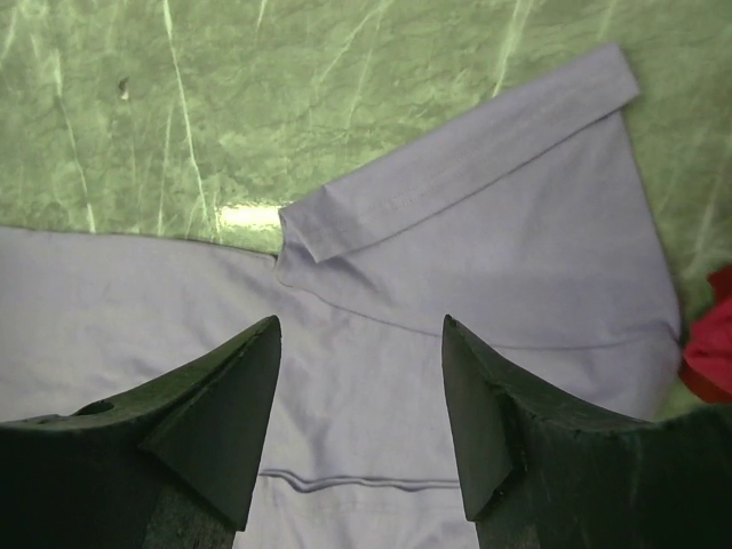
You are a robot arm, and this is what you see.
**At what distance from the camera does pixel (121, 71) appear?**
I'd estimate 30.2 centimetres.

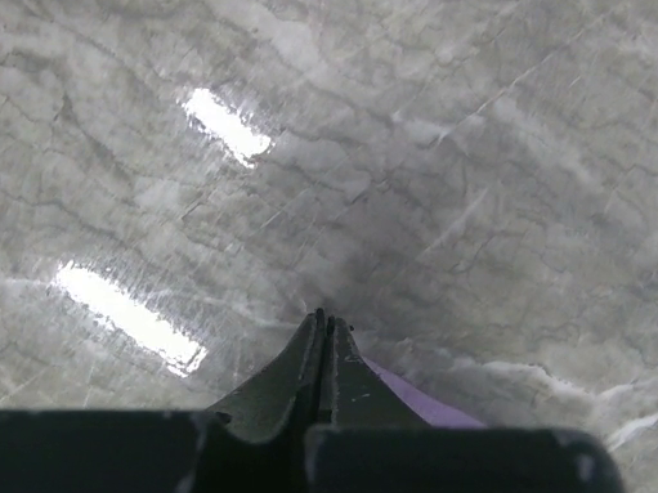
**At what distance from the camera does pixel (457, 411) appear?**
I'd estimate 15.9 centimetres.

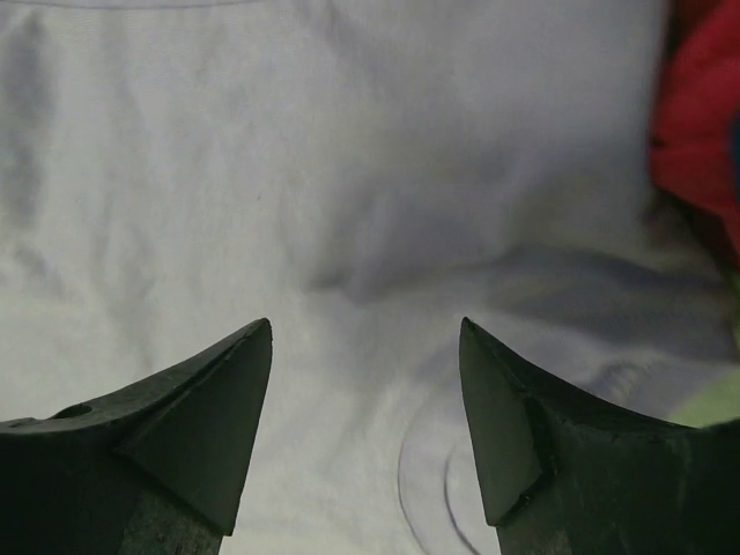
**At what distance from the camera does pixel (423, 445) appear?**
I'd estimate 19.3 centimetres.

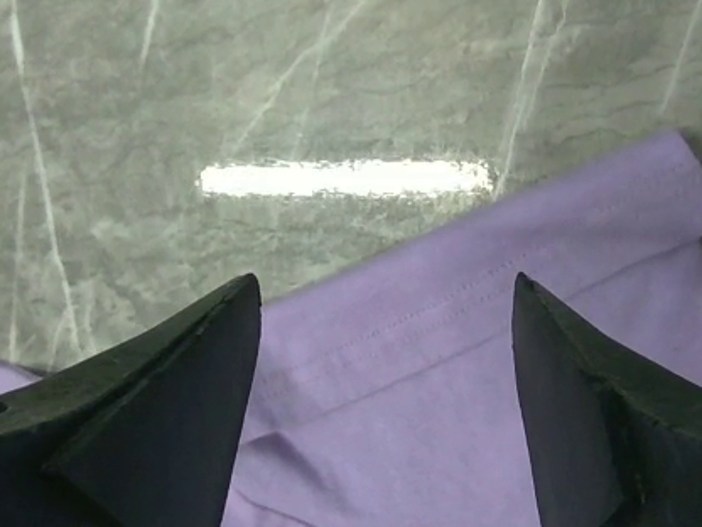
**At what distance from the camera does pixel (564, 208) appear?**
I'd estimate 20.3 centimetres.

